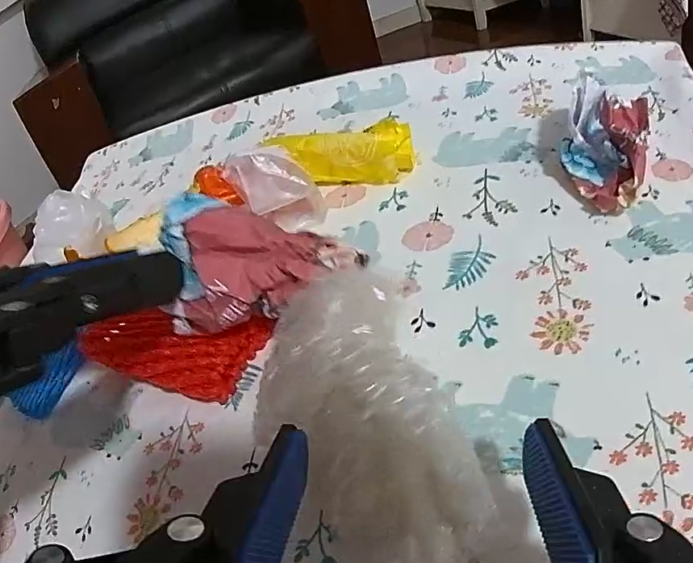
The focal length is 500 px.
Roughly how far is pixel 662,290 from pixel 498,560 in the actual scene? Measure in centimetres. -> Straight line: 11.7 cm.
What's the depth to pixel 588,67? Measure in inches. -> 11.5 in from the camera.
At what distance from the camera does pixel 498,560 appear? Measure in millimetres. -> 116 mm or so.
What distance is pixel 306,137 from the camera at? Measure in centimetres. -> Depth: 27.4 cm.
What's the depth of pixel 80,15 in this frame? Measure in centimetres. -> The camera is 125.2 cm from pixel 80,15.
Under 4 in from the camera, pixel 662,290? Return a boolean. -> false
